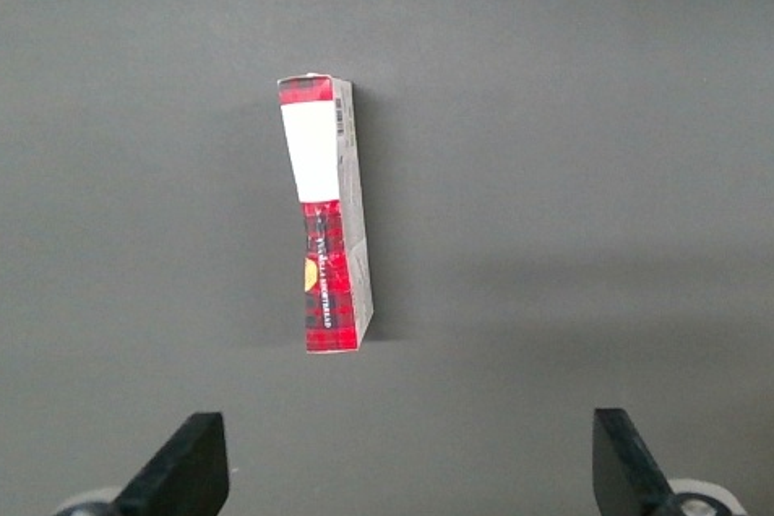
Prompt: Let me know the length of the red-and-grey carton.
(A) 211 mm
(B) 341 mm
(C) 551 mm
Response: A

